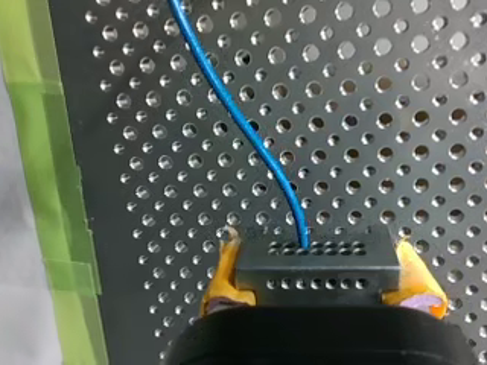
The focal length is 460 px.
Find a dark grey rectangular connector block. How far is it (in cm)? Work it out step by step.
Pixel: (340, 272)
Edges: (236, 272), (398, 264)
Size in the image = sqrt((398 - 236)^2 + (272 - 264)^2) = 162 px
Real size ≈ 4.3 cm
Distance = focal length * real size / size in the image = 460 * 4.3 / 162 = 12.2 cm
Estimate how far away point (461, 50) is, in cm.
24.6
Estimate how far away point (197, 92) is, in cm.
27.7
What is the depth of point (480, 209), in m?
0.272
